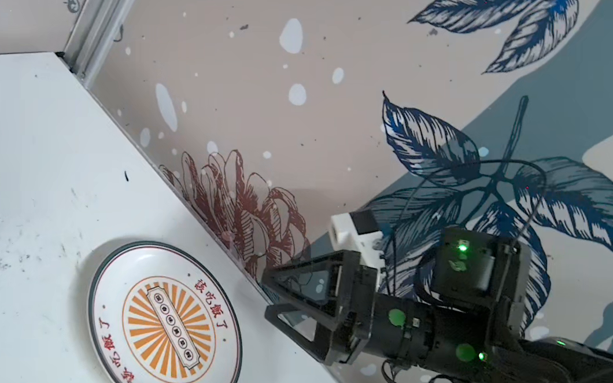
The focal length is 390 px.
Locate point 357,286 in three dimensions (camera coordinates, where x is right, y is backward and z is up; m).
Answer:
(0.040, -0.346, -0.078)

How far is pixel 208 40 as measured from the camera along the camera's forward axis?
0.51 meters

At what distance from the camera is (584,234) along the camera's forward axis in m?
0.47

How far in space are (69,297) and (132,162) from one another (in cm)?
21.7

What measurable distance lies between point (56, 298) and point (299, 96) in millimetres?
349

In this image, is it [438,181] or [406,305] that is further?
[438,181]

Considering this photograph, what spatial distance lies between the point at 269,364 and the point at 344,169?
0.809 ft

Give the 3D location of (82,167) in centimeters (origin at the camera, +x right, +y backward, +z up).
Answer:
(-26.2, -41.8, 2.8)

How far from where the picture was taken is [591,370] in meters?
0.31

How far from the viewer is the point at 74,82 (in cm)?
49.4

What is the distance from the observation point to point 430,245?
51.7cm

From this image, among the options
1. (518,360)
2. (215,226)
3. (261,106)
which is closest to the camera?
(518,360)

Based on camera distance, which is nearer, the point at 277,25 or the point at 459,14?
the point at 459,14

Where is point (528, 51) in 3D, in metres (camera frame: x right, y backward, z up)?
(0.199, -0.437, 0.119)

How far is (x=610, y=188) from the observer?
1.493 feet

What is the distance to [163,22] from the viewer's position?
1.716 ft

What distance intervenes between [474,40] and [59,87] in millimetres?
477

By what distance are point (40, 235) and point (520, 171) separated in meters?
0.49

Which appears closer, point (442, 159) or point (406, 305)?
point (406, 305)

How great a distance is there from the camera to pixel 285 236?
1.866 ft

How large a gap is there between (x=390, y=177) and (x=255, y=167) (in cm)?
17.3

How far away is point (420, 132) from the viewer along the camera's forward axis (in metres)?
0.48

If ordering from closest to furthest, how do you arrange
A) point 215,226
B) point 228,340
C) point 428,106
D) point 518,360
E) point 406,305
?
point 518,360 → point 406,305 → point 228,340 → point 428,106 → point 215,226
